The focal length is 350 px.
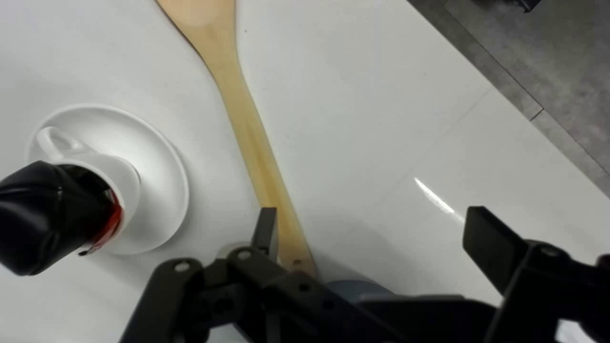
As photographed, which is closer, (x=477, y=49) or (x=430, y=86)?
(x=430, y=86)

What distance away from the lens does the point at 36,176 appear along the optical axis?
0.203m

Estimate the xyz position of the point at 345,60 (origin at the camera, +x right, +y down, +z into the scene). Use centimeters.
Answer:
(2.7, -7.8, 24.3)

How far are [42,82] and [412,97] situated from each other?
0.270 m

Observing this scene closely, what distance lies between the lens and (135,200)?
267mm

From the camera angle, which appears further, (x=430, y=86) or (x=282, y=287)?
(x=430, y=86)

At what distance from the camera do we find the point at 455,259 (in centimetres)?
29.4

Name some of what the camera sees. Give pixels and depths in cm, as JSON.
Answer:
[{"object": "saucer", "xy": [167, 190], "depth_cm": 28.1}]

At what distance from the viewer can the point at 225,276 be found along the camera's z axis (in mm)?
105

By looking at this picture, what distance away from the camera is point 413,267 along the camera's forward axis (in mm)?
299

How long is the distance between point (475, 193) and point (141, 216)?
271mm

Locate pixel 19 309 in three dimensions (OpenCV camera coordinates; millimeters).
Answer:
(-277, 132, 338)

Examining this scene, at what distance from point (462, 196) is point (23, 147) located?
1.139 ft

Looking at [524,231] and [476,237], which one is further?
[524,231]

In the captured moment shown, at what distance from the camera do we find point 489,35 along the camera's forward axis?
987 mm

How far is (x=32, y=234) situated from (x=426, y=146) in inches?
10.05

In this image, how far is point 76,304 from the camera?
33.3 cm

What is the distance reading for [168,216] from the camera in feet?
0.948
